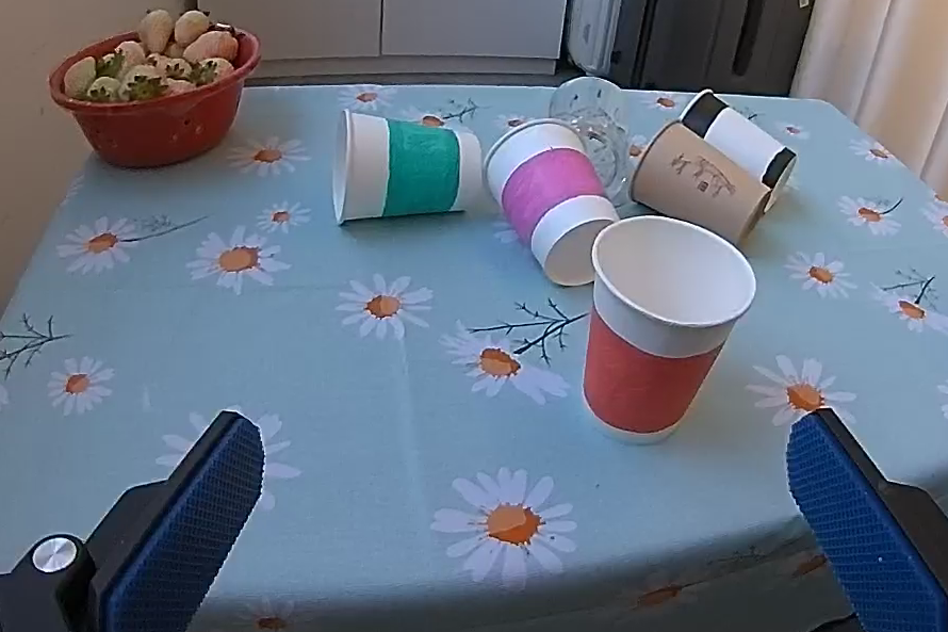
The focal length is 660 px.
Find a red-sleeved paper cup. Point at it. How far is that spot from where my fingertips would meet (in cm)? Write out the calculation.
Where the fingertips would meet: pixel (527, 407), depth ≈ 13.1 cm
Red-sleeved paper cup: pixel (660, 334), depth ≈ 25.7 cm
Ahead = object depth - fingertip depth = 25.7 - 13.1 = 12.6 cm
Right of the fingertips ≈ 5.3 cm
Down from the fingertips ≈ 0.4 cm
Straight-line distance = sqrt(ahead^2 + right^2 + down^2) = sqrt(12.6^2 + 5.3^2 + 0.4^2) = 13.7 cm
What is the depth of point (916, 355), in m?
0.384
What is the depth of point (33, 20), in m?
0.721
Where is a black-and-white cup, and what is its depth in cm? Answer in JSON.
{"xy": [746, 140], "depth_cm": 49.4}
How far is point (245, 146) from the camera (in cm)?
50.8
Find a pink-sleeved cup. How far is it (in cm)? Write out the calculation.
Pixel: (549, 198)
Edges: (511, 226), (600, 181)
Apparent size = sqrt((600 - 511)^2 + (226 - 181)^2) = 100 px
True size ≈ 6.1 cm
Distance = focal length * true size / apparent size = 660 * 6.1 / 100 = 40.3 cm
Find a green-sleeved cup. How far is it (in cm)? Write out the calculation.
Pixel: (405, 166)
Edges: (334, 167), (480, 153)
Apparent size = sqrt((480 - 334)^2 + (167 - 153)^2) = 147 px
True size ≈ 9.7 cm
Distance = focal length * true size / apparent size = 660 * 9.7 / 147 = 43.6 cm
